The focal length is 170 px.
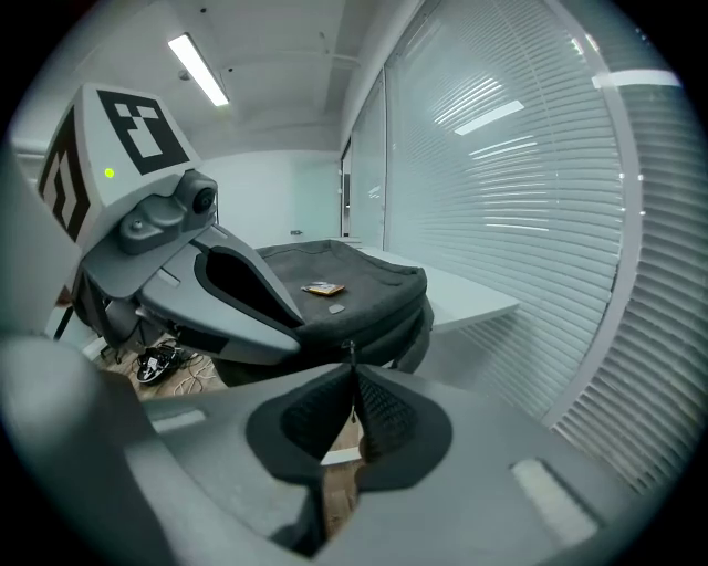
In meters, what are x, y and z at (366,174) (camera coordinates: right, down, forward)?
(0.104, -1.023, 1.417)

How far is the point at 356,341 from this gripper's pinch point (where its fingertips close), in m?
0.03

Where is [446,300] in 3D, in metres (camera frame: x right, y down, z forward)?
(0.186, 0.037, 0.318)

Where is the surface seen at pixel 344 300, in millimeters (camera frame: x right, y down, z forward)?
(-16, 26, 245)

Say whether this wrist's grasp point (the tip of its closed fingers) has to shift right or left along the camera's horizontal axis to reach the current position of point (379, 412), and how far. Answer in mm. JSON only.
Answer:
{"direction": "right", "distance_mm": 19}

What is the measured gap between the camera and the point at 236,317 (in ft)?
0.28

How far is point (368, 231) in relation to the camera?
144.5 centimetres

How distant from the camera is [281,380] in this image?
73 mm

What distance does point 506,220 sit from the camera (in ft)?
1.14

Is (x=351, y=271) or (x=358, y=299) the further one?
(x=351, y=271)

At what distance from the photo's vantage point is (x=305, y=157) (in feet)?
8.50

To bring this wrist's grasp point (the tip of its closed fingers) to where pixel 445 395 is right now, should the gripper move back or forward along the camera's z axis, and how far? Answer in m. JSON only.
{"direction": "back", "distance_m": 0.048}

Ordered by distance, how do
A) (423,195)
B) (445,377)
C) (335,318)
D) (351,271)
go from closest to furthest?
(335,318), (351,271), (445,377), (423,195)

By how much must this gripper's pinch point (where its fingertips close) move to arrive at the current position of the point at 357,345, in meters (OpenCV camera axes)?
(0.009, 0.001, 0.032)

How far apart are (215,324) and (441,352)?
756 millimetres

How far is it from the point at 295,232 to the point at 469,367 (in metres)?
3.12

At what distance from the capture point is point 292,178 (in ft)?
8.72

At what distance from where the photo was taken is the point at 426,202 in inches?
26.60

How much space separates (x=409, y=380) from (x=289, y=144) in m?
3.73

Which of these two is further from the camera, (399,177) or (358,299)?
(399,177)

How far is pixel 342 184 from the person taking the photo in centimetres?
283.9

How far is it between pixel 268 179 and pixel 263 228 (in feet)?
2.97

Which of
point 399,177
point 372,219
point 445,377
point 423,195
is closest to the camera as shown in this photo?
point 445,377

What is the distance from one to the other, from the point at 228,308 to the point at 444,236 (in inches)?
27.29

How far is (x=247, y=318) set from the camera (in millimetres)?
90

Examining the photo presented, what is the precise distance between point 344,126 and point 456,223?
2.95 metres

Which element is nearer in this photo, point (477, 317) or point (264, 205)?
point (477, 317)
